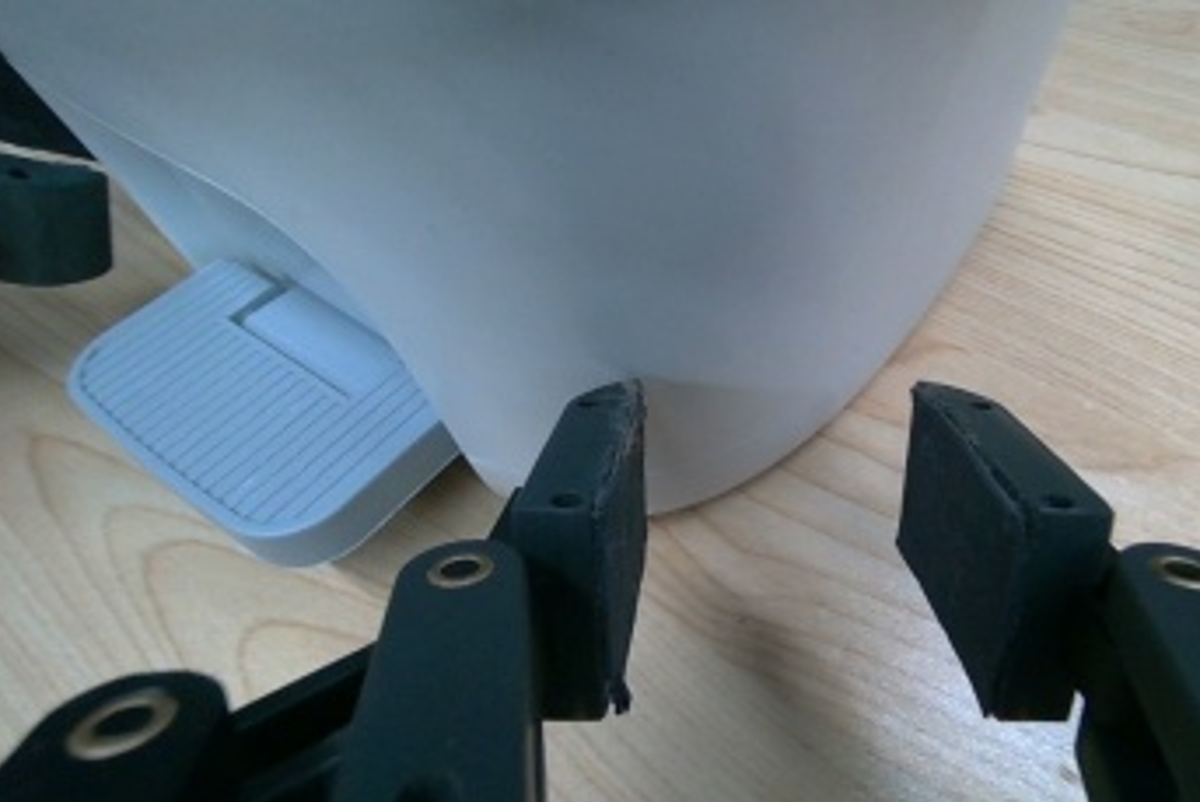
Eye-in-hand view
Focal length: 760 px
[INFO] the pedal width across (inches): 1.6
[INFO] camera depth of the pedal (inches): 5.2
